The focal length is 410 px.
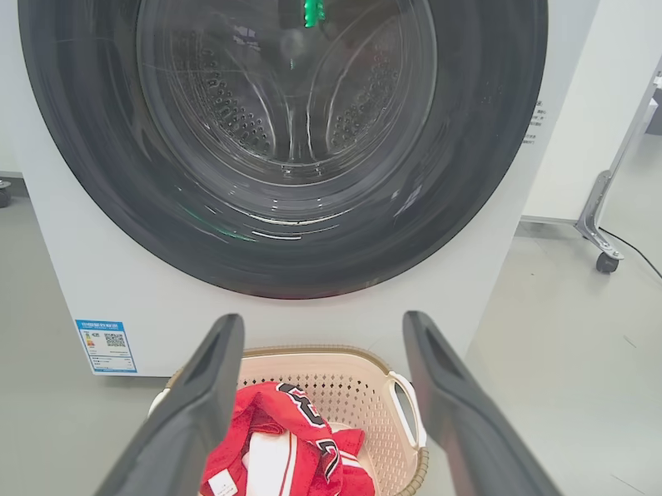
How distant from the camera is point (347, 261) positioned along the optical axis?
49.5 centimetres

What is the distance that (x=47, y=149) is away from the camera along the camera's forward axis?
424mm

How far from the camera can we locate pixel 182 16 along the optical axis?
398mm

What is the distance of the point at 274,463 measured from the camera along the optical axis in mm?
453

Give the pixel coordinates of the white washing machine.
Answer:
(116, 295)

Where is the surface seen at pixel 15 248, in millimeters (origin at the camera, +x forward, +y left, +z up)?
(849, 684, 0)

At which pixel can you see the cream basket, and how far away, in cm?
(366, 378), 53.6 cm

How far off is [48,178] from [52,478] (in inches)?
14.46

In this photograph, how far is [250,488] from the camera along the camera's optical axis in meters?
0.441

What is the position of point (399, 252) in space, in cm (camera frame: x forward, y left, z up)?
(48.2, -8.1, -0.6)

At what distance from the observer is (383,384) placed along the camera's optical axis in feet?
1.718

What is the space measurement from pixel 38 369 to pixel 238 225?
16.68 inches

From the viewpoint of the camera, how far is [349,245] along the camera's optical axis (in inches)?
19.39

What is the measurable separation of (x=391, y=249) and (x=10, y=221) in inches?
37.11

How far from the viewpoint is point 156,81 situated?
41.7 cm

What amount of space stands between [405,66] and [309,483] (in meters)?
0.464
